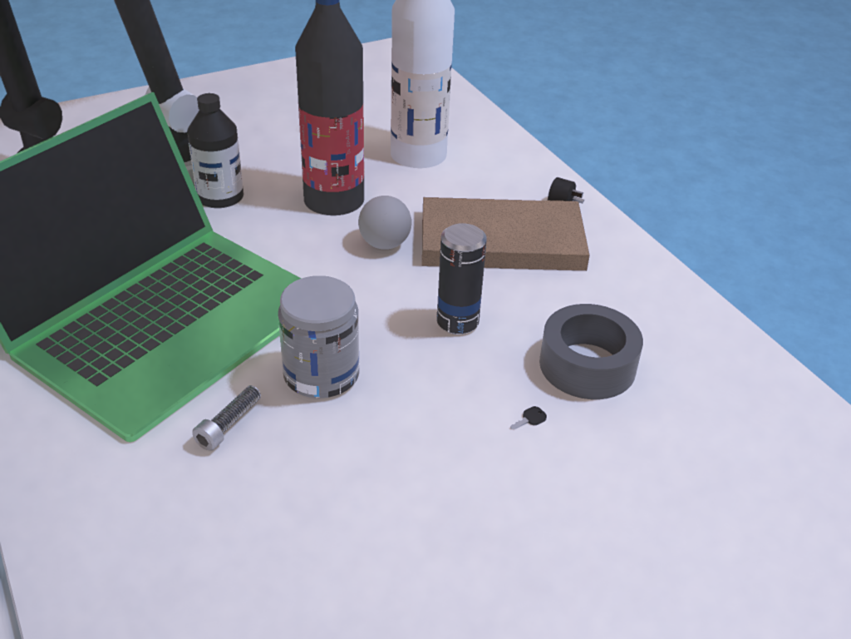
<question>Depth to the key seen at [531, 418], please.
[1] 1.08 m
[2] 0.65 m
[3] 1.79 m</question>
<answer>[1]</answer>
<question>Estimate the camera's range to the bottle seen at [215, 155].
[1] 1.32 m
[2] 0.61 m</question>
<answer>[1]</answer>
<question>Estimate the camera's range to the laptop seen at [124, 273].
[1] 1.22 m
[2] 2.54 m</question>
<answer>[1]</answer>
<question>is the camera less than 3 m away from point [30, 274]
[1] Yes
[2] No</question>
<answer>[1]</answer>
